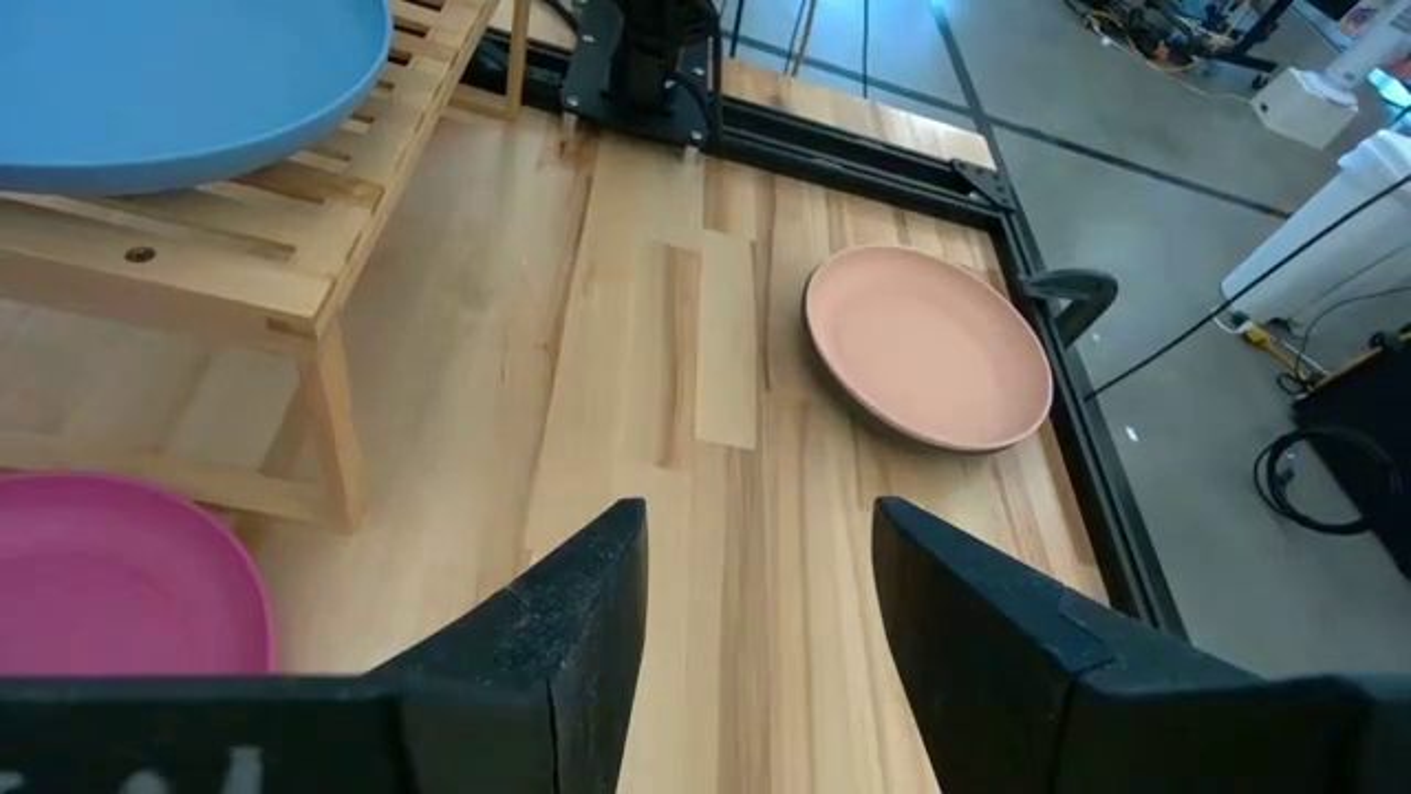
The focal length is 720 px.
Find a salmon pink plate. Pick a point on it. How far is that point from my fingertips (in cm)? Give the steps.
Where the fingertips would meet: at (769, 523), depth ≈ 10.9 cm
Salmon pink plate: at (929, 349), depth ≈ 57.5 cm
Forward = object depth - fingertip depth = 57.5 - 10.9 = 46.6 cm
Right of the fingertips ≈ 17.4 cm
Down from the fingertips ≈ -6.1 cm
Straight-line distance = sqrt(forward^2 + right^2 + down^2) = sqrt(46.6^2 + 17.4^2 + (-6.1)^2) = 50.1 cm
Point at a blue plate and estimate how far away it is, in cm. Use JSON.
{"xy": [168, 91], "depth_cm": 26.0}
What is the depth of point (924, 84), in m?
2.832
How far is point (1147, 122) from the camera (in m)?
3.253
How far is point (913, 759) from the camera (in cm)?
37.7
